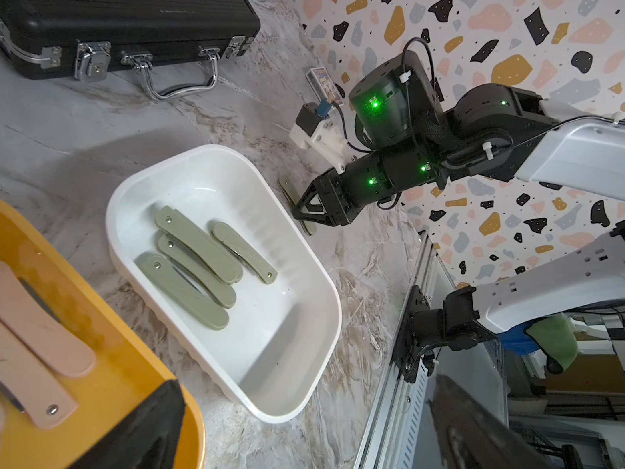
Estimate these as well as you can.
is the black briefcase left or right of the white storage box at x=265, y=357 in this picture? -> left
Is the briefcase handle to be moved right or left in the image to line up with the gripper, which stays still? -> right
When the white storage box at x=265, y=357 is moved to the black briefcase, is the motion up or down in the image? -> up
